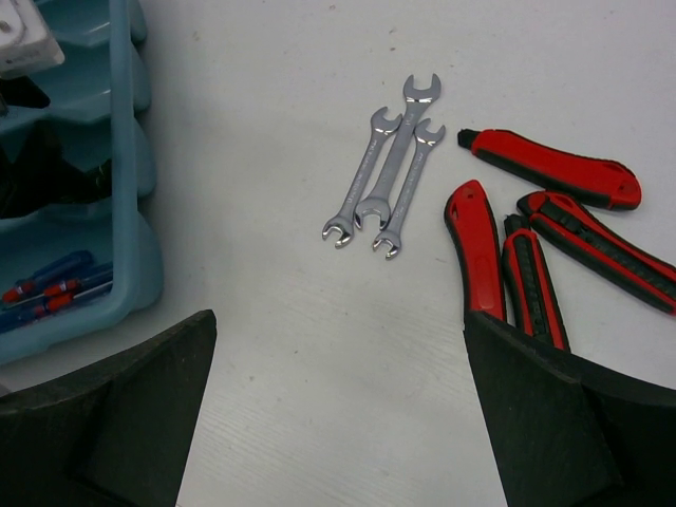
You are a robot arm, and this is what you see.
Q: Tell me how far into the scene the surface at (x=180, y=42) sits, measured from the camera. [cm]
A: 54.0 cm
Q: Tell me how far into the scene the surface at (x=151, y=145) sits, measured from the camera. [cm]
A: 48.6 cm
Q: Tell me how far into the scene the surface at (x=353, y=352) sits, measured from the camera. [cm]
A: 35.0 cm
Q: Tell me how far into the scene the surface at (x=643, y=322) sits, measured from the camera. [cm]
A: 31.0 cm
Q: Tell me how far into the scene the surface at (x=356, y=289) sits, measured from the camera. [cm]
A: 36.9 cm
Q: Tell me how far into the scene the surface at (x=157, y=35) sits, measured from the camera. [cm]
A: 55.5 cm
